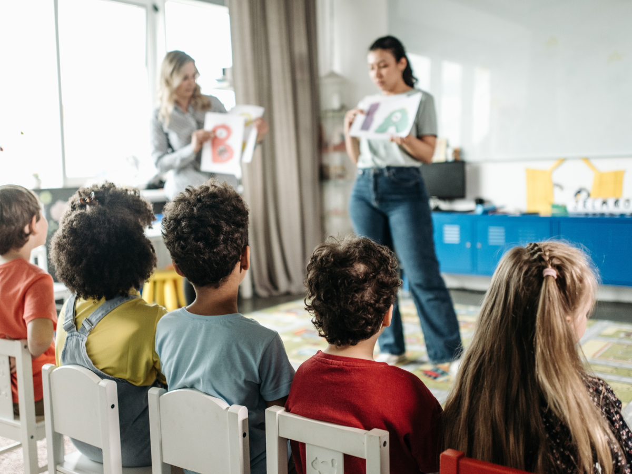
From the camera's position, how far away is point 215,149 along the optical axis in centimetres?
265

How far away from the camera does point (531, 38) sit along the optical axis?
4082 millimetres

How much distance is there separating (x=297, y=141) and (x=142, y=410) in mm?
3494

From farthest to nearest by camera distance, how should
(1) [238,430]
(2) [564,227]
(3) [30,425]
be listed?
(2) [564,227] > (3) [30,425] > (1) [238,430]

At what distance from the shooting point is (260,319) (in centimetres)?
352

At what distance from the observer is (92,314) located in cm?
125

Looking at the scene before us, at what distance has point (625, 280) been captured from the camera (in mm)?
3633

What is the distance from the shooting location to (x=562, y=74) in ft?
13.1

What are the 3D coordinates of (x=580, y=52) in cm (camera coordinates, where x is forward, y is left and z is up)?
(391, -182, 127)

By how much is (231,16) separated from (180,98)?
1585mm

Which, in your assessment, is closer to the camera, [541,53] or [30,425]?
[30,425]

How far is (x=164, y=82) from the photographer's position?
2.61 m

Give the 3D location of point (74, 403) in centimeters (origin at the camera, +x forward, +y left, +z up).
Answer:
(108, 46, -32)

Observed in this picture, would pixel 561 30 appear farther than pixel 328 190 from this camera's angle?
No

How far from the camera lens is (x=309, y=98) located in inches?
180

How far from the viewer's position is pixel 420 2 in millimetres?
4500

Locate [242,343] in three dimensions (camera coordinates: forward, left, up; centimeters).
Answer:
(105, 14, -20)

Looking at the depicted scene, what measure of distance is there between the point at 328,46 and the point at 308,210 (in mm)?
1494

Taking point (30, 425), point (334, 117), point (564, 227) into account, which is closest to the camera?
point (30, 425)

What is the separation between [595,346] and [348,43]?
318 cm

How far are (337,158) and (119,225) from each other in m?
3.60

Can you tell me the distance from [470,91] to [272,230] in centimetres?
185

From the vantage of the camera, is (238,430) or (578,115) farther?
(578,115)
